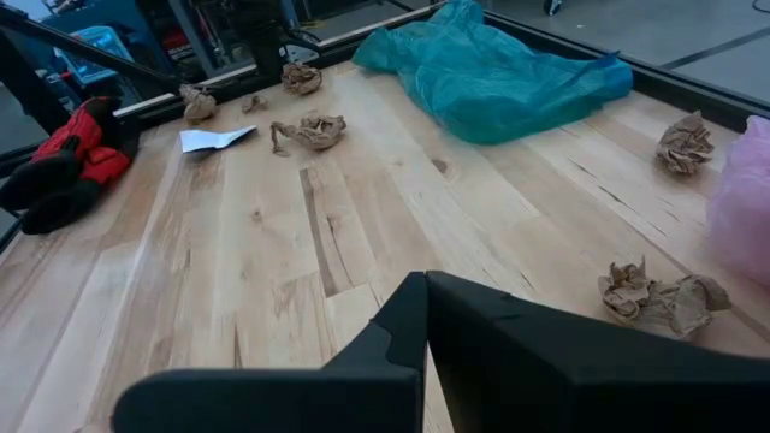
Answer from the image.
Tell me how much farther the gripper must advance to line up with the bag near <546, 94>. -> 32.9 centimeters
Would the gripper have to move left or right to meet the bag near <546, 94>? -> Right
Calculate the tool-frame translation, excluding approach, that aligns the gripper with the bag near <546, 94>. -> 15.6 centimeters to the right, 3.5 centimeters up
